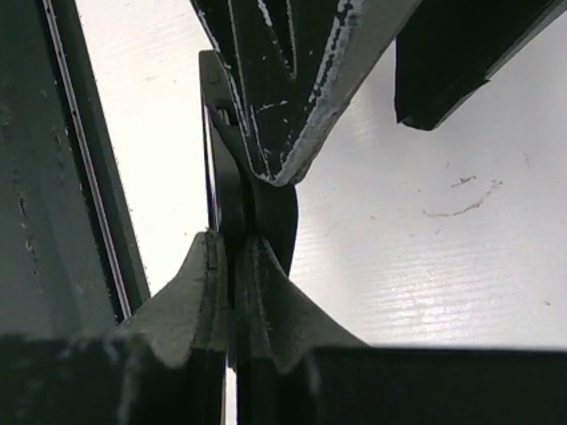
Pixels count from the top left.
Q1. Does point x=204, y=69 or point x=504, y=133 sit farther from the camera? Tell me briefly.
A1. Looks like point x=504, y=133.

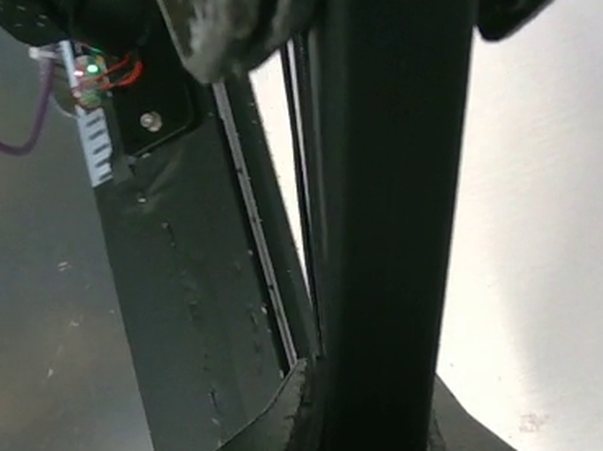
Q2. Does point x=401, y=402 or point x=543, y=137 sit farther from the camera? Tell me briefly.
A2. Looks like point x=543, y=137.

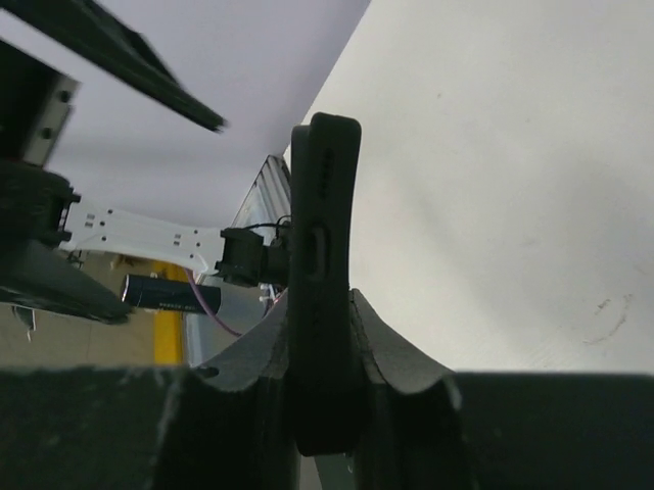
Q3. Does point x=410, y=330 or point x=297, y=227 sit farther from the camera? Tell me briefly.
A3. Looks like point x=410, y=330.

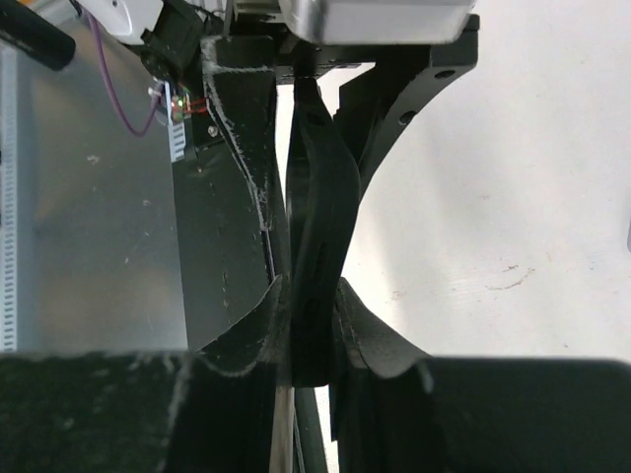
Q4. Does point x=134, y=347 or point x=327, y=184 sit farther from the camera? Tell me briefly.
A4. Looks like point x=134, y=347.

